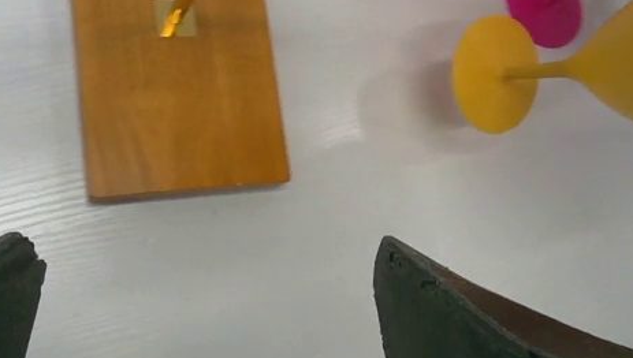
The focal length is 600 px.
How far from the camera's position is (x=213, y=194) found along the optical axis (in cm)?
35.8

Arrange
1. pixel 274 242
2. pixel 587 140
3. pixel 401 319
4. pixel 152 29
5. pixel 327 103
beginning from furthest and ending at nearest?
pixel 587 140 → pixel 327 103 → pixel 274 242 → pixel 152 29 → pixel 401 319

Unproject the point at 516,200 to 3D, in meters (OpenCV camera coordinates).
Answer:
(0.142, 0.015, 0.456)

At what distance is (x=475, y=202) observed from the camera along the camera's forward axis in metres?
0.441

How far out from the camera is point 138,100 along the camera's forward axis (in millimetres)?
329

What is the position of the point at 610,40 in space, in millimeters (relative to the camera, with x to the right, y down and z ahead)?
(141, -68, 312)

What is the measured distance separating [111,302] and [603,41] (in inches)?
11.41

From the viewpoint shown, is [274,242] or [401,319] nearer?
[401,319]

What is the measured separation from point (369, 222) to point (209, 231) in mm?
110

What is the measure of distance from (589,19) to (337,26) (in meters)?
0.234

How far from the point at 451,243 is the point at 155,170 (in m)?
0.213

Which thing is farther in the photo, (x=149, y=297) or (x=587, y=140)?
(x=587, y=140)

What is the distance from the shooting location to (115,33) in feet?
1.082

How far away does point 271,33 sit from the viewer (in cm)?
39.6

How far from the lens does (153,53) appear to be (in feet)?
1.107

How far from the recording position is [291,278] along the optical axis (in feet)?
1.216

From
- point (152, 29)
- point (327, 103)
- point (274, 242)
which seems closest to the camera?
point (152, 29)

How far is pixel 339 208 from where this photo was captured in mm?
394

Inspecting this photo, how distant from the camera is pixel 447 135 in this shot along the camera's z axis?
1.448 ft

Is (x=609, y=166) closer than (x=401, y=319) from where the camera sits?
No

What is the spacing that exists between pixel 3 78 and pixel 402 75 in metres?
0.267

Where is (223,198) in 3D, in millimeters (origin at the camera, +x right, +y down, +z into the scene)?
(-58, 12, 361)

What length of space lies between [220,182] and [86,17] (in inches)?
4.83
